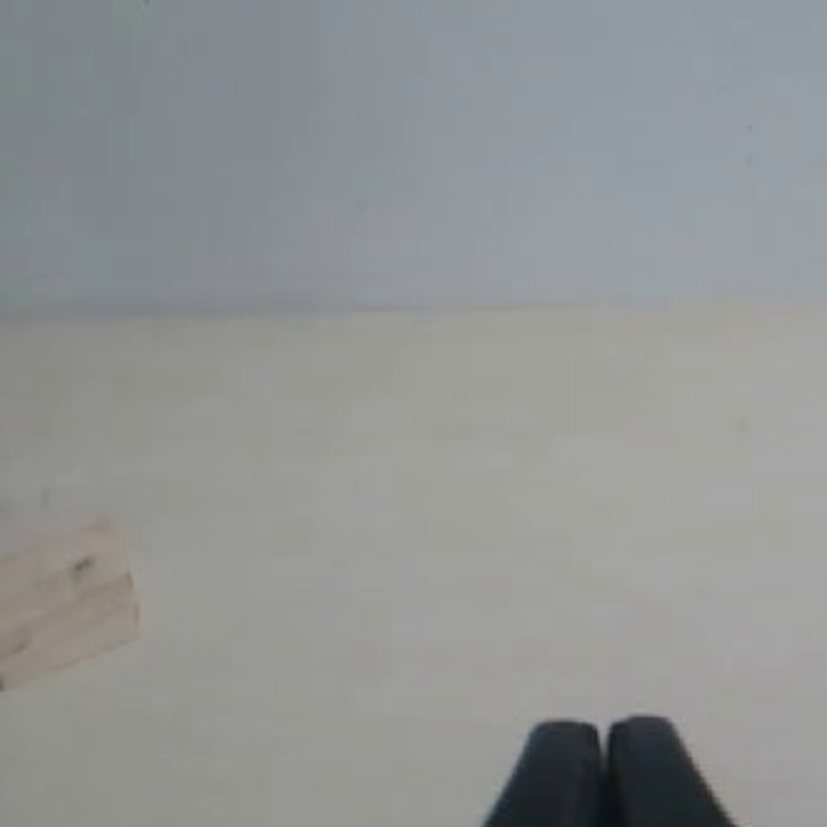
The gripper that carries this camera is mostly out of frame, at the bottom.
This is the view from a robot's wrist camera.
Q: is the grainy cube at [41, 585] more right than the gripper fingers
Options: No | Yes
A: No
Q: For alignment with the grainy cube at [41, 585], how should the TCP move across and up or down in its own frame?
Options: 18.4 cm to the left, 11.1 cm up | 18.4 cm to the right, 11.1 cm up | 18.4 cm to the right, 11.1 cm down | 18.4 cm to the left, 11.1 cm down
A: 18.4 cm to the left, 11.1 cm down
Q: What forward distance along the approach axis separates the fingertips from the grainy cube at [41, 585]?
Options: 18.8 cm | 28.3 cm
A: 28.3 cm
